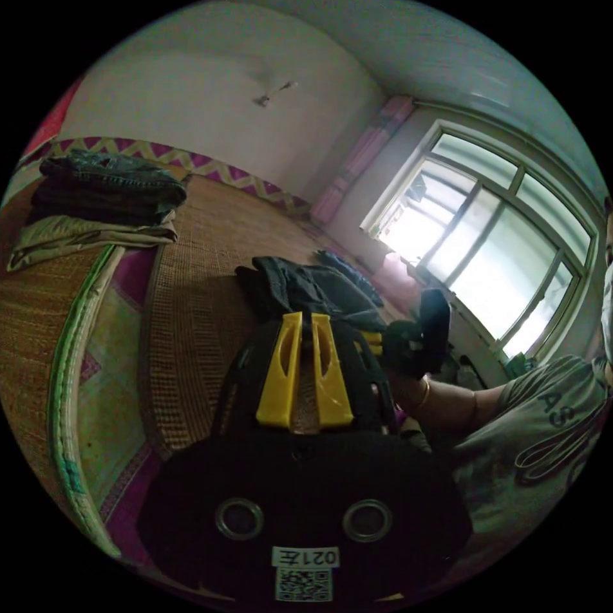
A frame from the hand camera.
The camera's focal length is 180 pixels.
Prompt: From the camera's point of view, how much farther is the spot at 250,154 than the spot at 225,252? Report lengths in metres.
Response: 0.995 m

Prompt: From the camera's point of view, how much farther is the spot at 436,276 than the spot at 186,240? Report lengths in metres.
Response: 1.065 m

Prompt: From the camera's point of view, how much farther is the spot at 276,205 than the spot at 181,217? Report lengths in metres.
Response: 1.412 m

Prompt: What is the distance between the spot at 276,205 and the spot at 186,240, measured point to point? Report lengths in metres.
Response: 1.786 m

